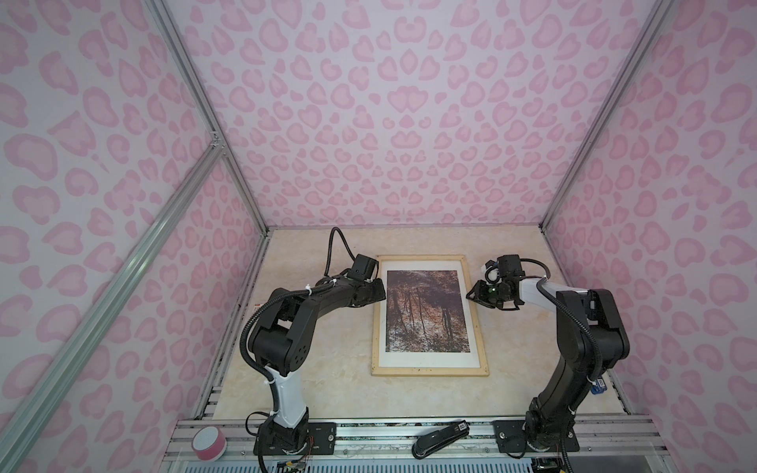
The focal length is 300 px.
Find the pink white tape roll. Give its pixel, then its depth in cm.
(209, 443), 69.1 cm
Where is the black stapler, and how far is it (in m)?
(430, 442), 0.695 m
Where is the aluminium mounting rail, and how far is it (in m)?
(199, 444), 0.689 m
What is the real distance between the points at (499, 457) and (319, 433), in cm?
45.1
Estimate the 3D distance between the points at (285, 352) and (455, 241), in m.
0.84
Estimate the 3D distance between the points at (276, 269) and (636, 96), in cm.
124.7
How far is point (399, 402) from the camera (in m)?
0.81
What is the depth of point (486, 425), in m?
0.77
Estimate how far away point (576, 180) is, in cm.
106.2
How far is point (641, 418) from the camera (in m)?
0.79
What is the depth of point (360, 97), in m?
0.88
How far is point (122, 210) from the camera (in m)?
0.63
